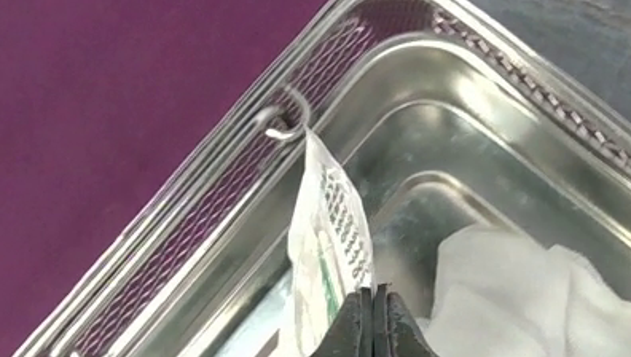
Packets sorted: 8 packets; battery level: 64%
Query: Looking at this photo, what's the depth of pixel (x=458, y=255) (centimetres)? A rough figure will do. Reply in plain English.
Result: Its depth is about 26 cm.
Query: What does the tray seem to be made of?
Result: Shiny metal
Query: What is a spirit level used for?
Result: Checking whether a surface is level
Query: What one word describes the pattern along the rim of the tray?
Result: Crisscross
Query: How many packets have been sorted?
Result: 8 packets have been sorted.
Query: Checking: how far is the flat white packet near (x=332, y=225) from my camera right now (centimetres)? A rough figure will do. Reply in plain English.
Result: Approximately 16 cm.
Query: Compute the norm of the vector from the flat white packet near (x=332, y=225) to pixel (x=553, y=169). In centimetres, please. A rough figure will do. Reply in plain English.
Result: Roughly 13 cm in a straight line.
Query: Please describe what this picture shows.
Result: A dark gripper reaches over a shiny tray with a white packet at its tips, while a crumpled white item lies nearby and a purple surface shows beyond the rim.
